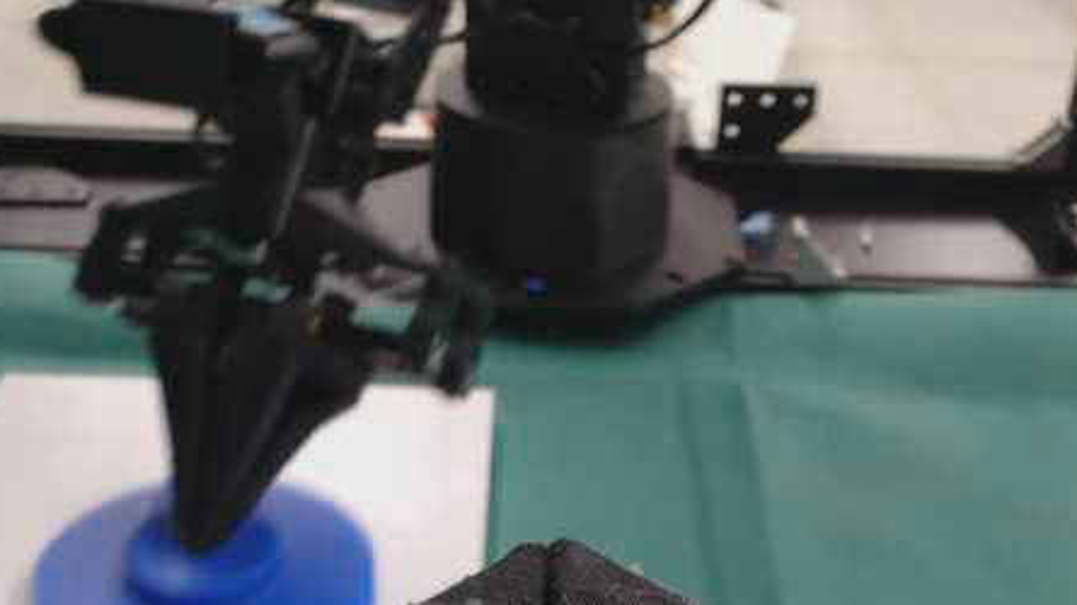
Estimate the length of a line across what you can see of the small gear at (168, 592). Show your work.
Actual size ≈ 11.6 cm
Endpoints: (32, 595), (373, 588)
Size in the image = sqrt((373 - 32)^2 + (595 - 588)^2) = 341 px
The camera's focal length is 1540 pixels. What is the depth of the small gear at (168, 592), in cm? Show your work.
Depth = focal length * actual size / size in the image = 1540 * 11.6 / 341 = 52.4 cm
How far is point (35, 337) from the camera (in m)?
0.704
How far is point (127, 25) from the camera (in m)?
0.456
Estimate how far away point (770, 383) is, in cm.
69.8
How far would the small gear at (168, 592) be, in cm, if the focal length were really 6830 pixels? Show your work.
Depth = focal length * actual size / size in the image = 6830 * 11.6 / 341 = 232.3 cm
